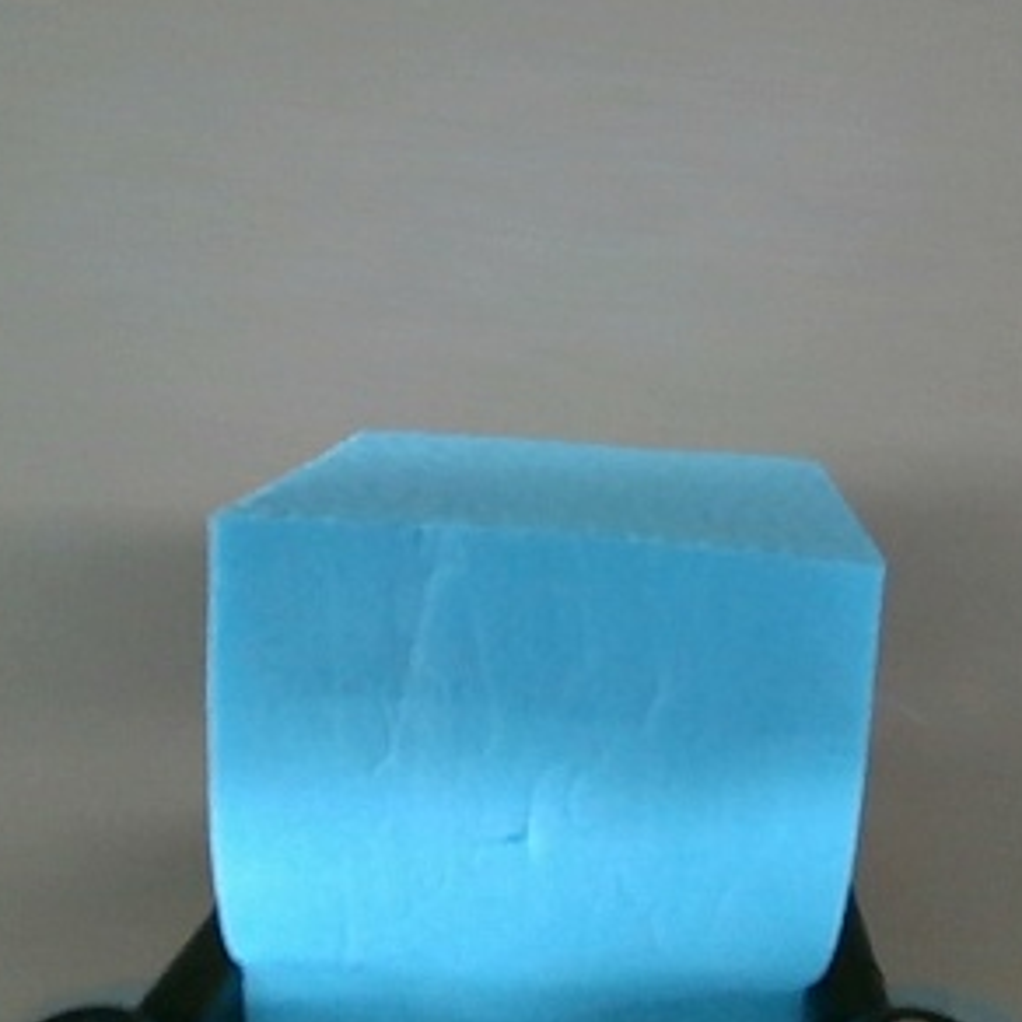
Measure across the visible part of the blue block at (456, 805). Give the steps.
Actual size ≈ 5.7 cm
Edge pixels: (212, 789), (854, 832)
Size in the image = sqrt((854 - 212)^2 + (832 - 789)^2) = 643 px
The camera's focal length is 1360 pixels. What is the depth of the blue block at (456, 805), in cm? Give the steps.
Depth = focal length * actual size / size in the image = 1360 * 5.7 / 643 = 12.1 cm
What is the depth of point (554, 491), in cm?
15.3
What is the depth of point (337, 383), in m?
0.235
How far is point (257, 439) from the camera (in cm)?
23.4
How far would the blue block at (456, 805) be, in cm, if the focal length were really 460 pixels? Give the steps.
Depth = focal length * actual size / size in the image = 460 * 5.7 / 643 = 4.1 cm
